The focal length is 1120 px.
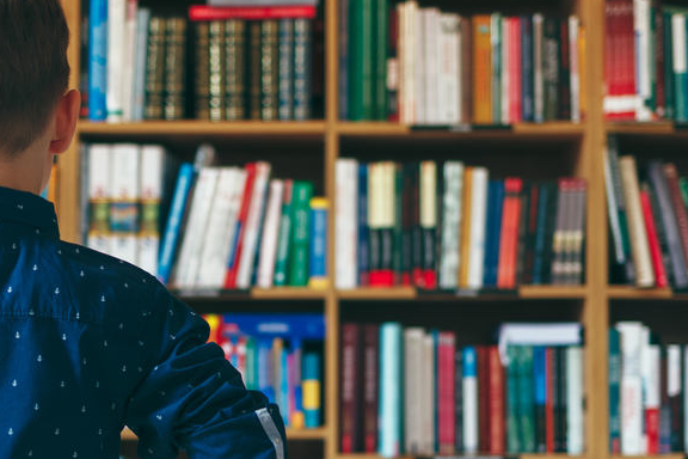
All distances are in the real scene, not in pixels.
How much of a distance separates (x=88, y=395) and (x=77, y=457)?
0.16ft

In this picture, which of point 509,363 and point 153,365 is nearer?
point 153,365

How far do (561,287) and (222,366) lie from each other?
5.77 feet

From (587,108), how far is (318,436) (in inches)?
38.6

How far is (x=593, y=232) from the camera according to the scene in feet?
8.58

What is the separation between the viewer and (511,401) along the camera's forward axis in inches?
101

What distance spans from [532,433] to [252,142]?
98cm

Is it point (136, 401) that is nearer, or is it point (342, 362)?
point (136, 401)

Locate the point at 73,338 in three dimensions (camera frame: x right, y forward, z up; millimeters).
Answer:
(-215, 884, -87)

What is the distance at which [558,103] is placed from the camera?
2.67m

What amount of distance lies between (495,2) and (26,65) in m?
2.21

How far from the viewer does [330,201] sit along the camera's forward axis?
102 inches

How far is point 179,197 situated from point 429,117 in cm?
61

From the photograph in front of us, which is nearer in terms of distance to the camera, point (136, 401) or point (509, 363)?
point (136, 401)

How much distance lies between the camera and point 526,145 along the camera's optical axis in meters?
2.87

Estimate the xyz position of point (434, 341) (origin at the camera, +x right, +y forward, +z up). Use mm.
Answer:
(206, 2580, -257)

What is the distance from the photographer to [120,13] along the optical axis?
8.63 feet

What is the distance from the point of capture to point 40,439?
0.86 metres

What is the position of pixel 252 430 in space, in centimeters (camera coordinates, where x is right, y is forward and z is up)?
(-7, 91, -16)

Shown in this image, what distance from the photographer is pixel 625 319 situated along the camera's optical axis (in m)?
2.91

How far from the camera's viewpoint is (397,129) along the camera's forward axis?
261 cm
